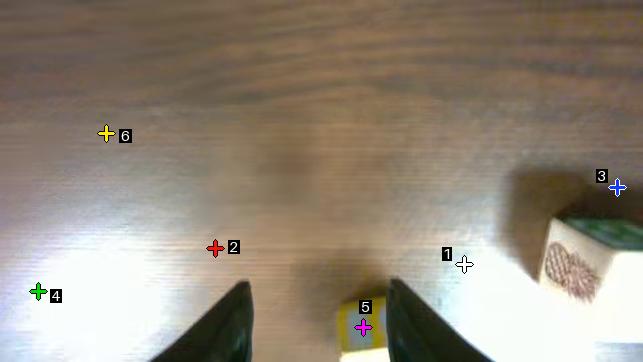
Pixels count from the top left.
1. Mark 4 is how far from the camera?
In this image, the depth of mark 4 is roughly 0.142 metres.
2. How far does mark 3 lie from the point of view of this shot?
The distance between the lens and mark 3 is 0.124 metres.
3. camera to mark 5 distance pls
Relative to the camera, mark 5 sits at a depth of 0.125 metres.
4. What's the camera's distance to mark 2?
Measured from the camera, mark 2 is 0.134 metres away.
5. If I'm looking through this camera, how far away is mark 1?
Measured from the camera, mark 1 is 0.133 metres away.
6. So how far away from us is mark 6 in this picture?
Relative to the camera, mark 6 sits at a depth of 0.125 metres.
